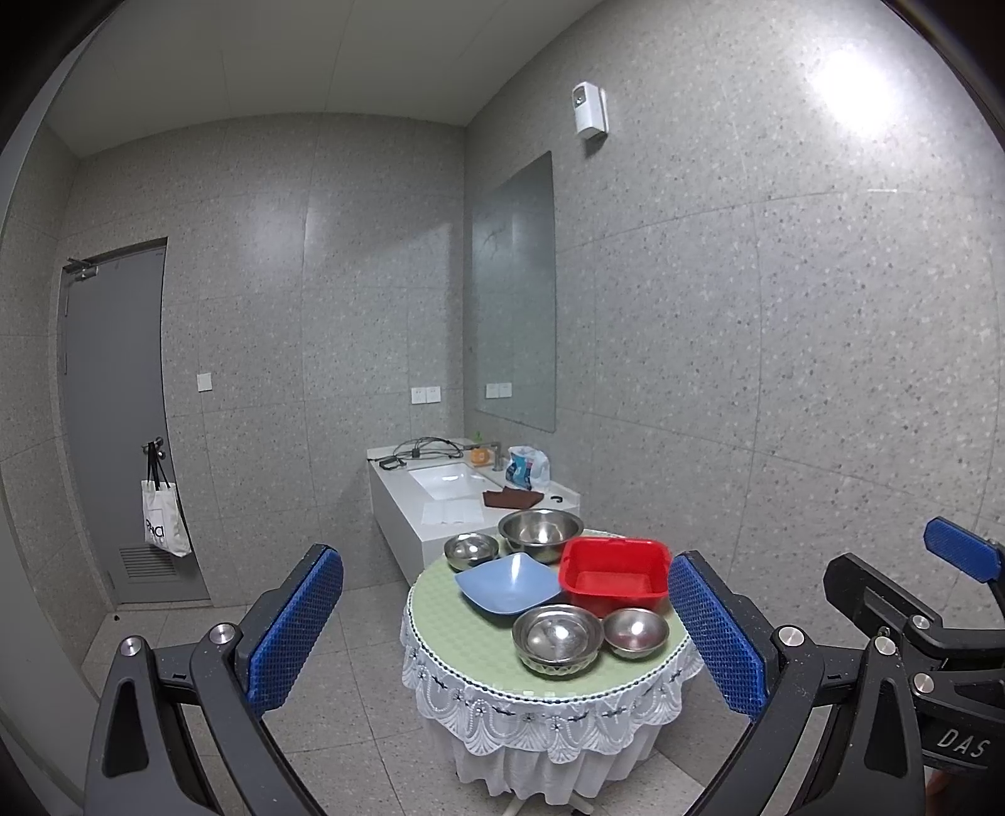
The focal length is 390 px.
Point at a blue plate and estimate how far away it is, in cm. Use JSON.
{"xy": [510, 585], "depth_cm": 73.3}
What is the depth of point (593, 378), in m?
1.282
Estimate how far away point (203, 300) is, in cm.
145.7
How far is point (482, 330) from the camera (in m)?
1.973
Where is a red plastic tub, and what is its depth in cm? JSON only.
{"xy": [605, 576], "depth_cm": 81.0}
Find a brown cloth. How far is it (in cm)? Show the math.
Position in the image: (525, 497)
Endpoints: (483, 496), (540, 500)
Size in pixels = sqrt((540 - 483)**2 + (500 - 496)**2) = 57 px
Physical size ~ 20.4 cm
Distance from the camera = focal length * physical size / size in pixels = 390 * 20.4 / 57 = 139.6 cm
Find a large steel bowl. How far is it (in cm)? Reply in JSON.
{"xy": [556, 638], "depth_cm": 55.6}
